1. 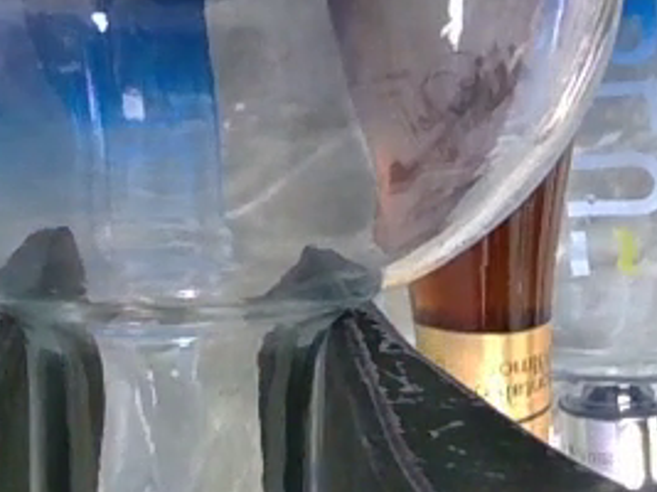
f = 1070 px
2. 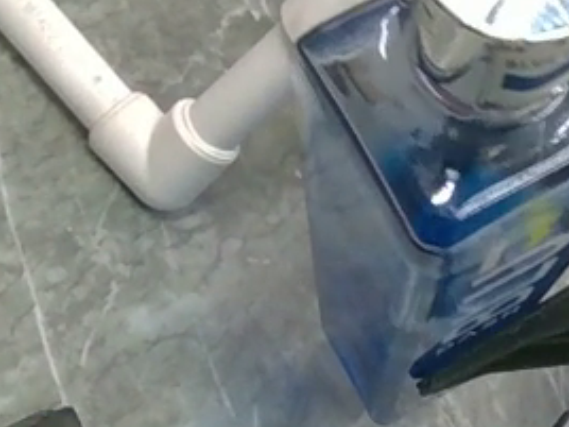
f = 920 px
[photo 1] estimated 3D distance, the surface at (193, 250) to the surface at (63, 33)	2 cm
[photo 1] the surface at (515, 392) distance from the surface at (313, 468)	12 cm
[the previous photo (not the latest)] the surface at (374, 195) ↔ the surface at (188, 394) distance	3 cm
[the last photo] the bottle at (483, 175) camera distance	16 cm
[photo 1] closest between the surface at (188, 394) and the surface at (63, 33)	the surface at (63, 33)
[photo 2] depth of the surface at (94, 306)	37 cm
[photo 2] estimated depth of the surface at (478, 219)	16 cm
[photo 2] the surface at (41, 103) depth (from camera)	42 cm
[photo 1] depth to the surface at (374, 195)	10 cm
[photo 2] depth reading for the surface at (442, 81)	15 cm
